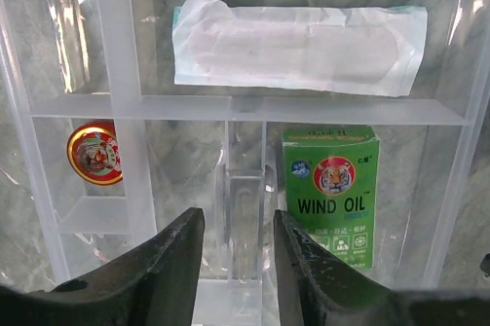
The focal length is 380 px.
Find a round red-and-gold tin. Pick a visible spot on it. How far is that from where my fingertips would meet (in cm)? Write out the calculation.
Where the fingertips would meet: at (256, 219), depth ≈ 14.9 cm
Round red-and-gold tin: at (93, 144), depth ≈ 15.0 cm
Forward = object depth - fingertip depth = 15.0 - 14.9 = 0.1 cm
Right of the fingertips ≈ -6.4 cm
Down from the fingertips ≈ -3.0 cm
Straight-line distance = sqrt(forward^2 + right^2 + down^2) = sqrt(0.1^2 + (-6.4)^2 + (-3.0)^2) = 7.1 cm
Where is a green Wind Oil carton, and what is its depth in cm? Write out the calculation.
Position in the image: (330, 163)
Edges: (286, 197), (375, 197)
Apparent size = 375 - 286 = 89 px
Physical size ≈ 3.2 cm
Distance = focal length * physical size / apparent size = 380 * 3.2 / 89 = 13.7 cm
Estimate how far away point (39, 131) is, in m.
0.155
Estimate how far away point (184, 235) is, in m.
0.116
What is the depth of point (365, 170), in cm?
13.6
